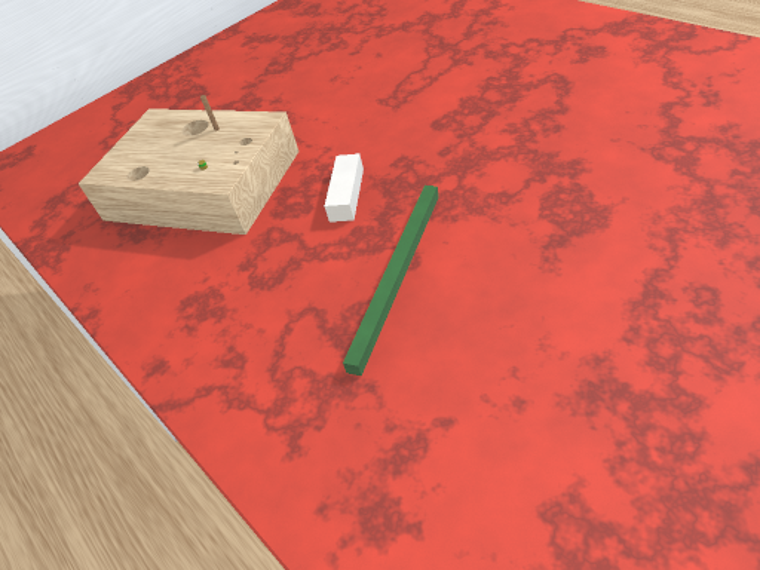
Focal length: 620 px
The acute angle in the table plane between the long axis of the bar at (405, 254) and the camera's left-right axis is 70 degrees.
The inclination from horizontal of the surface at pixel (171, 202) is 90 degrees.
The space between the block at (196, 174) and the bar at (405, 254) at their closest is 16.7cm.
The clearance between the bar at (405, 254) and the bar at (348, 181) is 6.2cm.
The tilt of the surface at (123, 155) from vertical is 90 degrees.
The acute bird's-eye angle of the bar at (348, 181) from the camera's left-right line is 84 degrees.
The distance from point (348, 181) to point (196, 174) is 15.3cm.
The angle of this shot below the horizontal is 46 degrees.
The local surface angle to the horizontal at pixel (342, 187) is 0 degrees.
